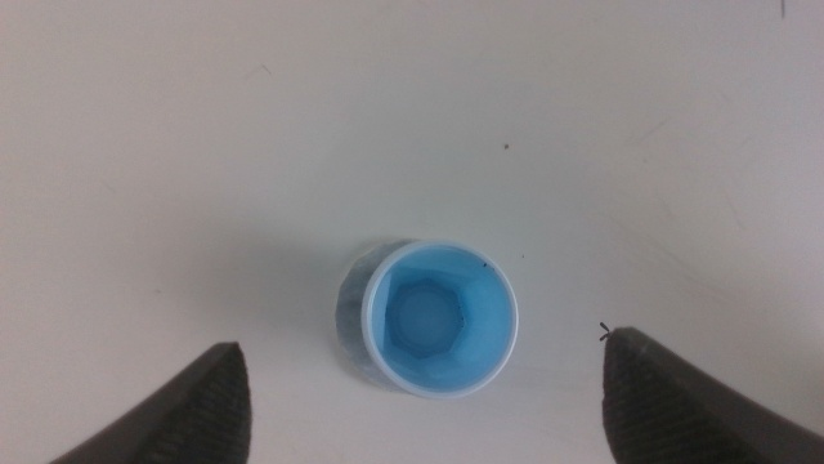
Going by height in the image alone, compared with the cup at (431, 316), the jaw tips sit lower.
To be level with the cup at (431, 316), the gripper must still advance 20.0 cm.
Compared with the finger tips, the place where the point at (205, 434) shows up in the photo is lower.
